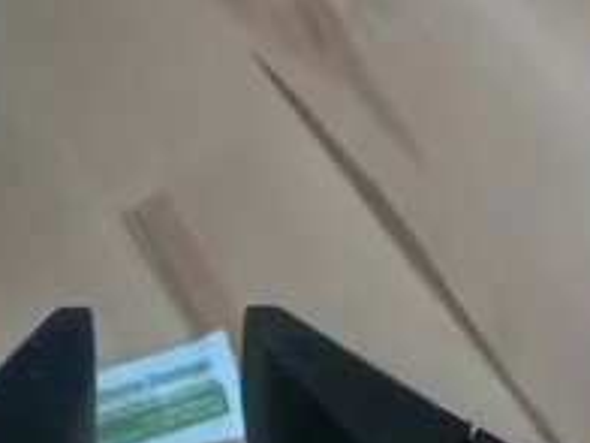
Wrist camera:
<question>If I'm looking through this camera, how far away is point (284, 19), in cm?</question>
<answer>22.0cm</answer>
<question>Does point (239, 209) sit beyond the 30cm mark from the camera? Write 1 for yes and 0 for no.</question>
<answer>0</answer>
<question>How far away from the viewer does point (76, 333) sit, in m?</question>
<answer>0.097m</answer>
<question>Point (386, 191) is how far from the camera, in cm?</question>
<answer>20.4cm</answer>
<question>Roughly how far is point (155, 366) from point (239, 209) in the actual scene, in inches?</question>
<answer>1.4in</answer>
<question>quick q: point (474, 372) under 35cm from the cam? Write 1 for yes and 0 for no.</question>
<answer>1</answer>
